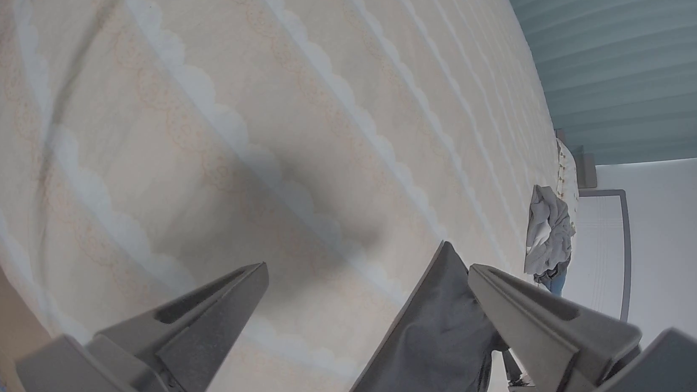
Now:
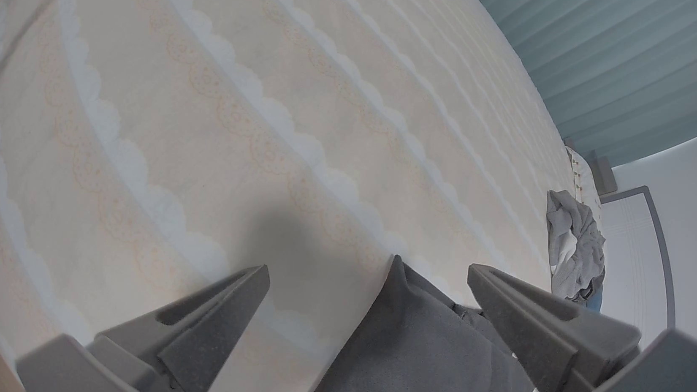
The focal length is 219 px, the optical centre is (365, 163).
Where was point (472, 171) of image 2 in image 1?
[485, 176]
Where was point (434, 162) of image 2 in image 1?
[465, 172]
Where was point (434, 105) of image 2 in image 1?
[469, 124]
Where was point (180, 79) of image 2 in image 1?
[320, 121]
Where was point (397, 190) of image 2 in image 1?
[445, 196]
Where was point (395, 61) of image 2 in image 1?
[449, 86]
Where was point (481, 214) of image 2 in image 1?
[487, 208]
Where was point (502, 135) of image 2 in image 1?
[508, 140]
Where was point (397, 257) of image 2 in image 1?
[442, 240]
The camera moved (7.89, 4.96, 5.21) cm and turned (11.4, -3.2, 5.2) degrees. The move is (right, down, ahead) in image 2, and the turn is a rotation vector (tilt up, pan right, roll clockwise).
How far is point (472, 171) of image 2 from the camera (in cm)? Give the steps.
In image 1: (485, 176)
Lens distortion: too large to triangulate
Depth by eye ≈ 22.7 cm
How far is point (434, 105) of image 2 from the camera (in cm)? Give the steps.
In image 1: (469, 124)
Lens distortion: small
With the camera's turn undone = (469, 124) rotated by (-11.4, 3.2, -5.2) degrees = (480, 158)
Parallax in y = 158 - 105 = 53 px
Pixels from centre = 158 - 163 = -5 px
Depth = (focal length · move down - pixels from centre · move ahead) / parallax = (219 · 4.96 - (-5) · 5.21) / 53 = (1086.24 - (-26.05)) / 53 = 1112.29 / 53 = 21.0 cm
